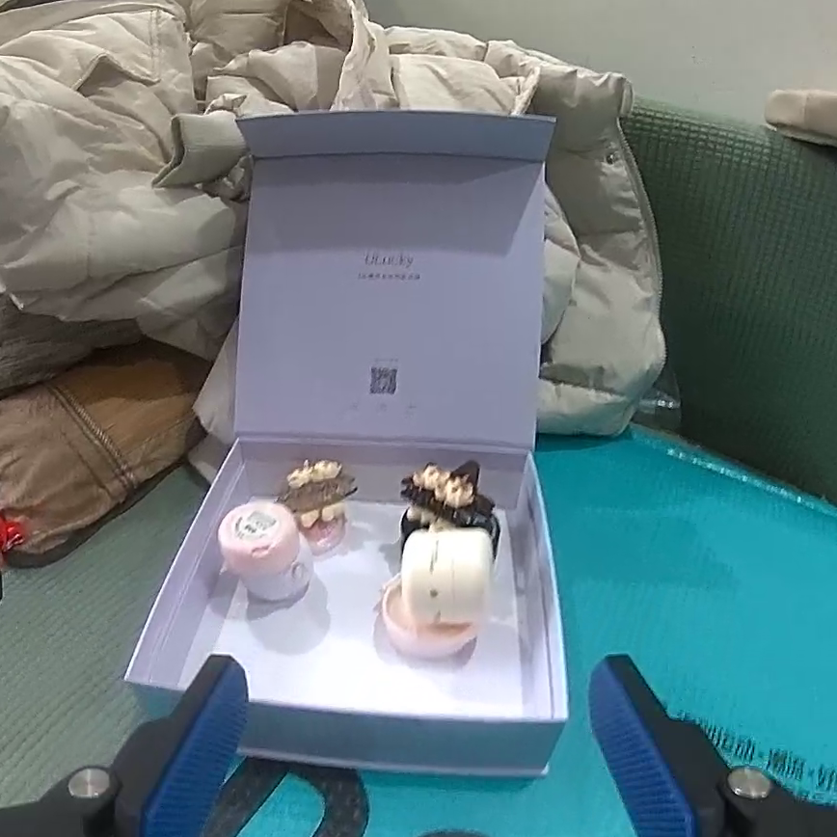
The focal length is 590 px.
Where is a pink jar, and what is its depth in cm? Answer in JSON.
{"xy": [260, 552], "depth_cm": 33.9}
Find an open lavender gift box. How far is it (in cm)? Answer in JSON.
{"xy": [346, 729], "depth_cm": 27.1}
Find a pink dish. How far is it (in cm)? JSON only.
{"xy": [427, 633], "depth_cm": 33.9}
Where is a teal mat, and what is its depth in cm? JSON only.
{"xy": [759, 609], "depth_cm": 38.4}
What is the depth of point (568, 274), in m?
0.451
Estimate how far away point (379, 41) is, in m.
0.412
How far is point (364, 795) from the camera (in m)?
0.286
